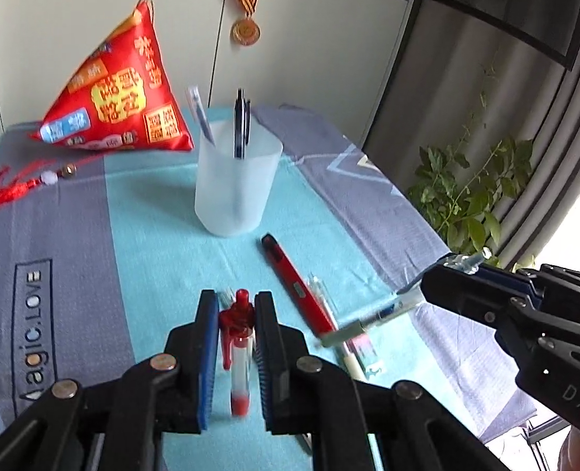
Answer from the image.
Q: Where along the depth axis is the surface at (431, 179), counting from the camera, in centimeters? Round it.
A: 67 centimeters
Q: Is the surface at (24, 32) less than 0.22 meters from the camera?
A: no
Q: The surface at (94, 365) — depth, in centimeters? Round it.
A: 19 centimeters
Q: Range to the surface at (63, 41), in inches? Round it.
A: 18 inches
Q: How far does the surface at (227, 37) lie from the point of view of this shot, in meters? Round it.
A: 0.62 meters
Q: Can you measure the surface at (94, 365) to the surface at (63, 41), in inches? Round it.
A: 25 inches
